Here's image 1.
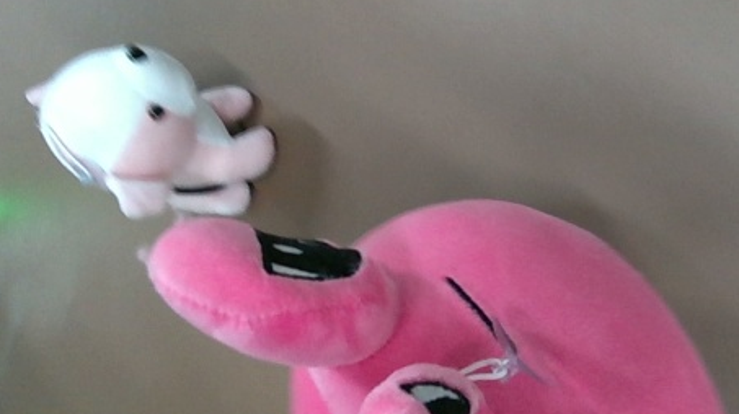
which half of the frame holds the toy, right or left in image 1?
left
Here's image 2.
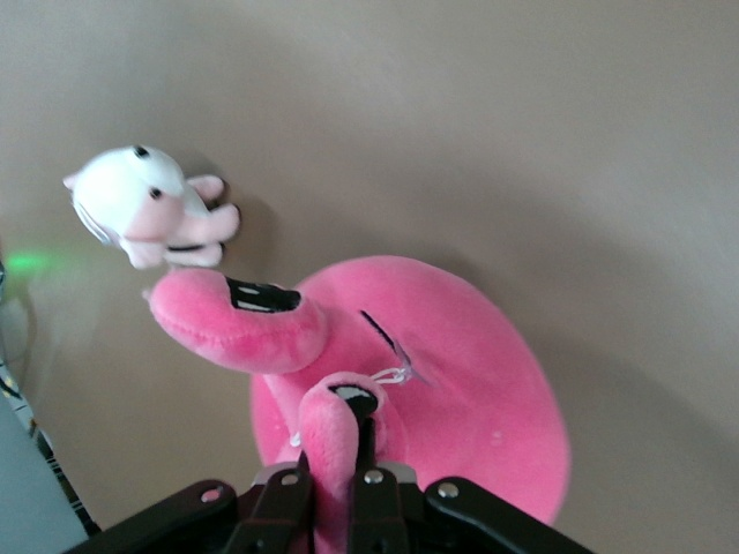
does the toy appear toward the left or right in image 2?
left
